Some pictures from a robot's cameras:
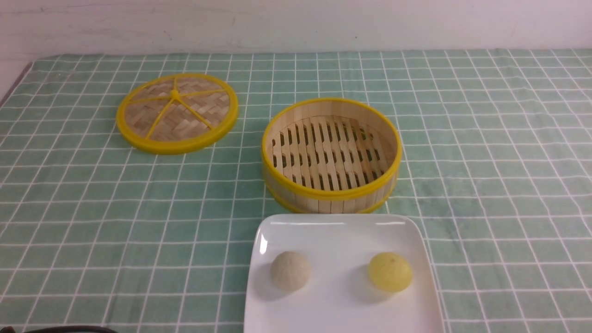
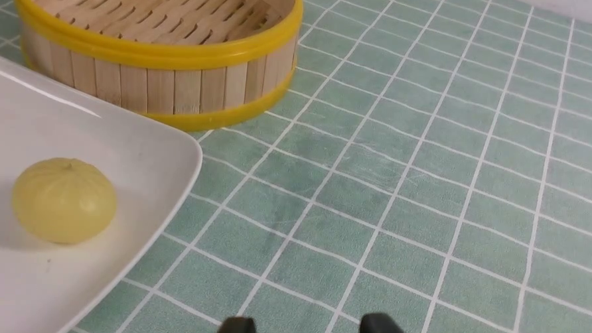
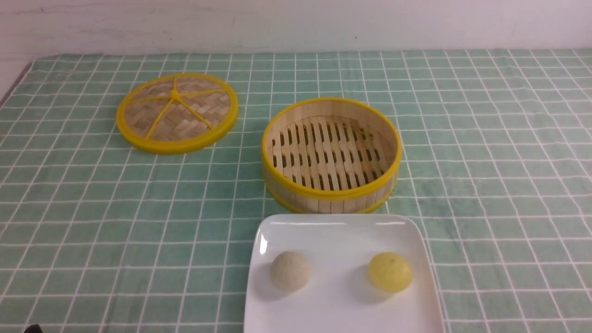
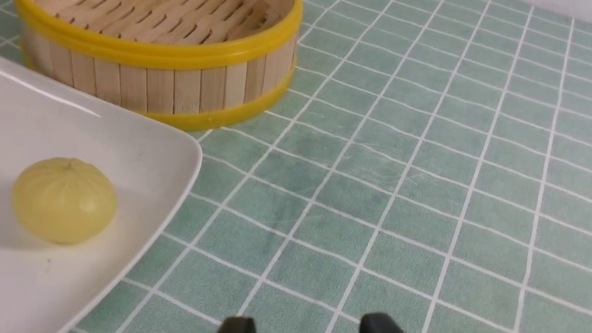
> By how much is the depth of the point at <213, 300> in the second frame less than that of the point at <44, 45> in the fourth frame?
3.8in.
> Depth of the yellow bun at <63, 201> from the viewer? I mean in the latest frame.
~12.6in.
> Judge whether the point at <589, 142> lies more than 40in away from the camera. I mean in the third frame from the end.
No.
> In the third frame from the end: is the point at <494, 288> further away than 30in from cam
No.
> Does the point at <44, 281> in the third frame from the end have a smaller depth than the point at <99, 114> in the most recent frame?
Yes.
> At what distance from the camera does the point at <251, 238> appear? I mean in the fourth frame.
~14.7in.
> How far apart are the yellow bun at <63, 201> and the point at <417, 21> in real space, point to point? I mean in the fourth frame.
~17.8in.
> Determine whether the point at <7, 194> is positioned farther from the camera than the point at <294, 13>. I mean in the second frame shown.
No.
